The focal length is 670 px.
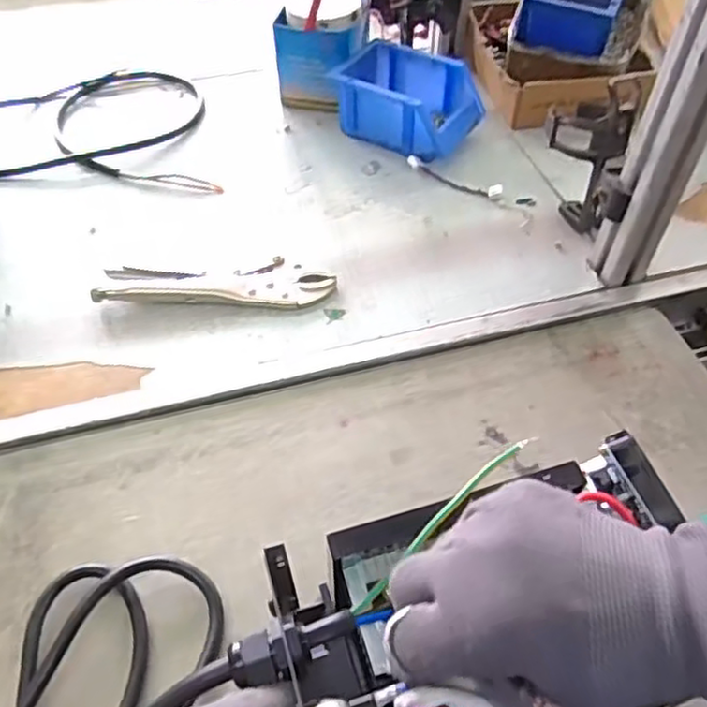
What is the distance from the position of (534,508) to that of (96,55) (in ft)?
4.140

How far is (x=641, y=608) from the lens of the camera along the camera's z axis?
0.228 metres

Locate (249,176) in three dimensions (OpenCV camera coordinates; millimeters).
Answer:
(-115, -196, 743)

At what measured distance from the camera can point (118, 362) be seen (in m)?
0.568

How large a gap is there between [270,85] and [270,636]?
754 millimetres

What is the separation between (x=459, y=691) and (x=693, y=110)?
446 mm

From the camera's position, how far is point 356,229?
0.678 m

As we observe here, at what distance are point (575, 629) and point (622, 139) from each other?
49.7cm

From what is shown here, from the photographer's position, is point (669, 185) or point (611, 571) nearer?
point (611, 571)

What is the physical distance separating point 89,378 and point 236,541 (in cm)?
19.7

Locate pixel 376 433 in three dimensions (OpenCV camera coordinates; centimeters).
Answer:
(1.9, 6.4, 52.9)

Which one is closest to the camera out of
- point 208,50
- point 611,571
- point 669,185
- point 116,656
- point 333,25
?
point 611,571

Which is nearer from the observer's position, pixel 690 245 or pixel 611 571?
pixel 611 571

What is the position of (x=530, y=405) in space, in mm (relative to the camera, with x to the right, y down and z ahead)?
(147, 43, 552)

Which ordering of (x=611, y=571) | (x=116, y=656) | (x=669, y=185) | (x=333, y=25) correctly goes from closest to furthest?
(x=611, y=571), (x=116, y=656), (x=669, y=185), (x=333, y=25)

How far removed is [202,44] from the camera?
1.244m

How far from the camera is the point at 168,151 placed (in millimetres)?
769

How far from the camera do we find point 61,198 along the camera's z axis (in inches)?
28.06

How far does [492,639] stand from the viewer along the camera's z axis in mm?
225

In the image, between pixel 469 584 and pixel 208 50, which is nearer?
pixel 469 584

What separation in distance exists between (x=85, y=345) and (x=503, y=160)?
0.489 m

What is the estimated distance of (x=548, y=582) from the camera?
9.05 inches

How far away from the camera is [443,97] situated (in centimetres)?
78.0
